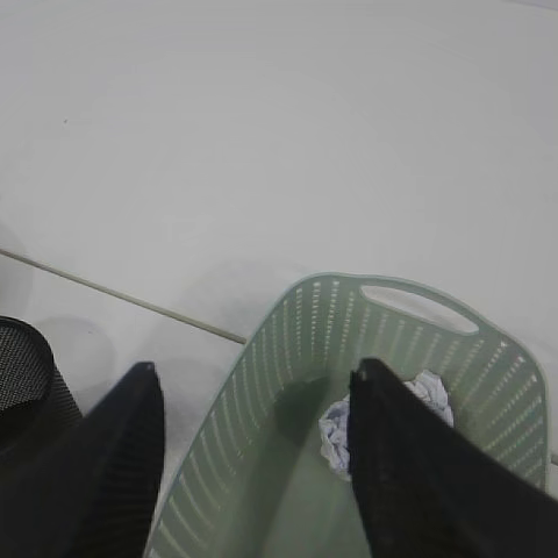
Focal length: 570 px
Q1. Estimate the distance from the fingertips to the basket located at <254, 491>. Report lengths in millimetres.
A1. 251 millimetres

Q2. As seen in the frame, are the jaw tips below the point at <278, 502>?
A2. no

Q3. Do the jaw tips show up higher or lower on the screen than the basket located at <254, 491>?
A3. higher

